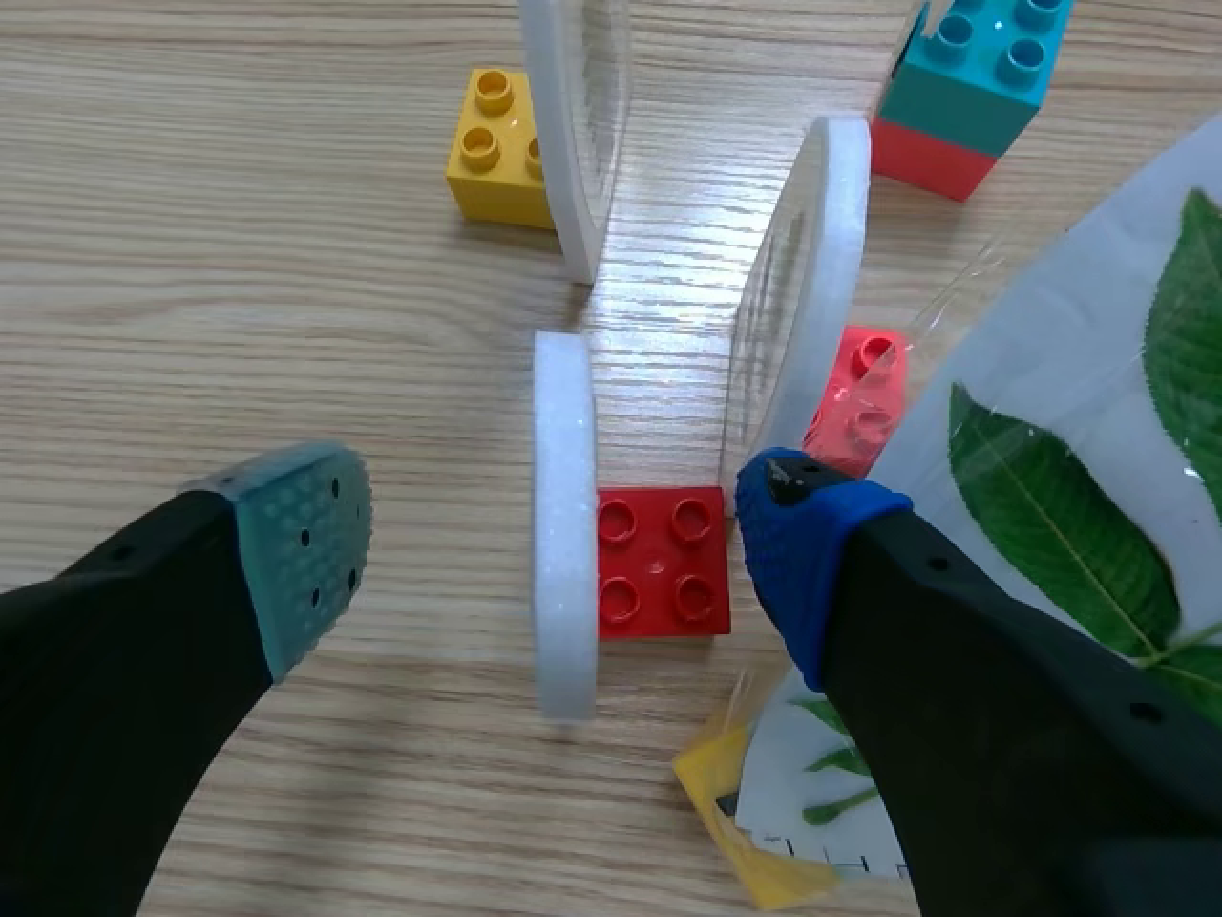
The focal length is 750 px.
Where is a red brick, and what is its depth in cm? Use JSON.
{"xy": [663, 558], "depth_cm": 16.1}
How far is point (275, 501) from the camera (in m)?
0.10
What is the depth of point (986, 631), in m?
0.08
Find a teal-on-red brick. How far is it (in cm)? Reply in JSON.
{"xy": [972, 86], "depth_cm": 16.7}
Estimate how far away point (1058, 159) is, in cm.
20.6
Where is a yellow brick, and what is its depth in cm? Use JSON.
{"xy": [493, 146], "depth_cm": 17.9}
